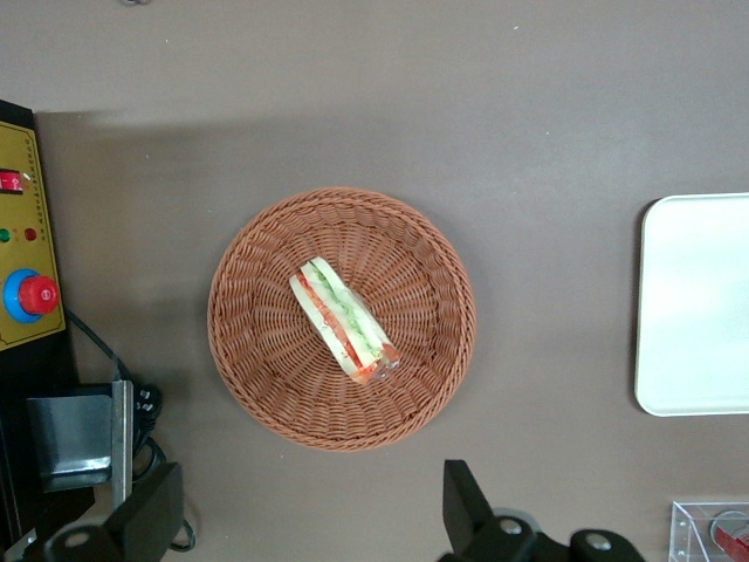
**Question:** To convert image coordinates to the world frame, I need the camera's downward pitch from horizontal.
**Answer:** about 83°

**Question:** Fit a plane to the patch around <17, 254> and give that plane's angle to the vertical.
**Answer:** about 2°

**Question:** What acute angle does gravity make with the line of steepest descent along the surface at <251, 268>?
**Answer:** about 34°

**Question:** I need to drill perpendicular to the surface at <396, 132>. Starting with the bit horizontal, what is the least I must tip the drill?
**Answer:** about 90°

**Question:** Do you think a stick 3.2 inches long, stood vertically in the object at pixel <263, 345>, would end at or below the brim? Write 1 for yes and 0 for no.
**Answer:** 0

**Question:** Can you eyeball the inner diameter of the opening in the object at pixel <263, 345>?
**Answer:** about 10.7 inches

